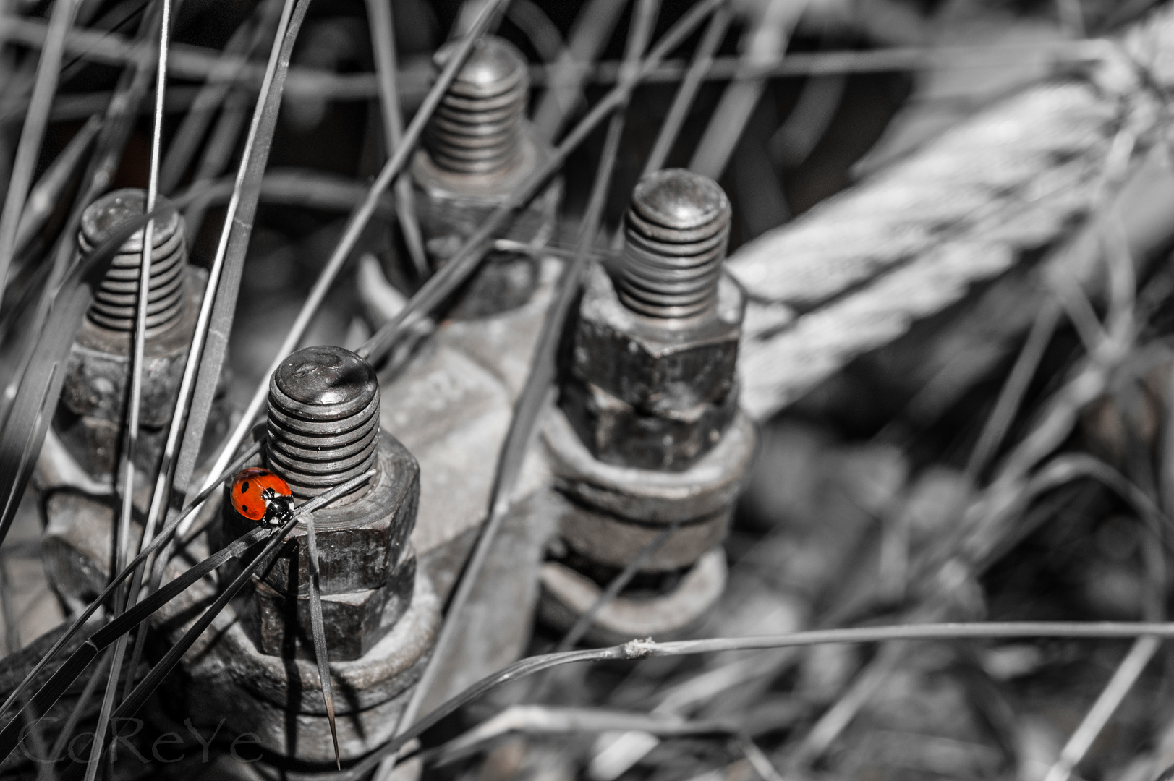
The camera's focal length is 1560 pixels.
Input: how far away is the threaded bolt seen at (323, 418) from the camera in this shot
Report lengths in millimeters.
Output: It's about 156 mm away.
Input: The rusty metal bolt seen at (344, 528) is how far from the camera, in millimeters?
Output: Around 162 mm.
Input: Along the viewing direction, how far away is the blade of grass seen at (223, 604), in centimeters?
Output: The blade of grass seen at (223, 604) sits about 15.5 cm away.
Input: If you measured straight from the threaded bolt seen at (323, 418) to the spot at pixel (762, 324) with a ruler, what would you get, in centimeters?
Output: It comes to 9.9 cm.
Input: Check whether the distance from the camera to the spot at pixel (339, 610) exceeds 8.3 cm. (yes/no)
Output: yes
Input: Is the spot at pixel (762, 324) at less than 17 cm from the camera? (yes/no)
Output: no
